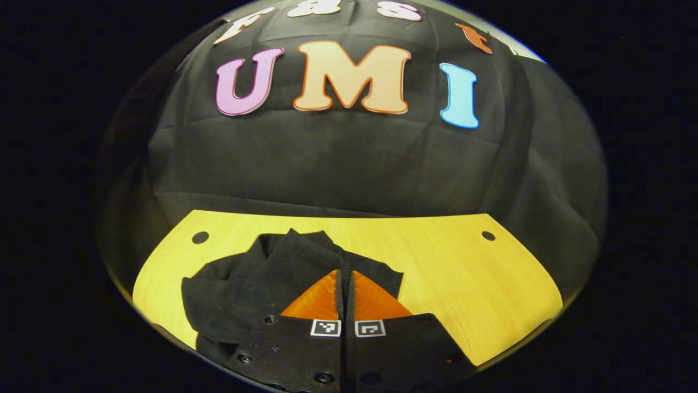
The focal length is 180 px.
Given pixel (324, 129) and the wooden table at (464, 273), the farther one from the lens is pixel (324, 129).
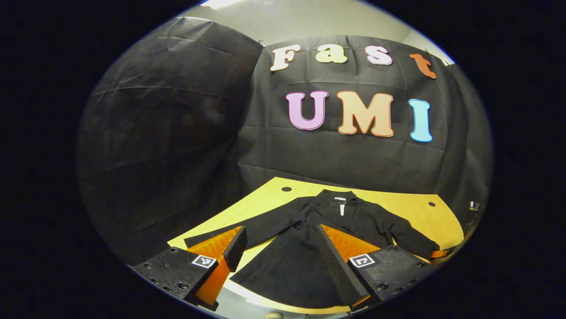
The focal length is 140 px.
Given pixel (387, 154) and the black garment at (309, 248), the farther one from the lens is pixel (387, 154).
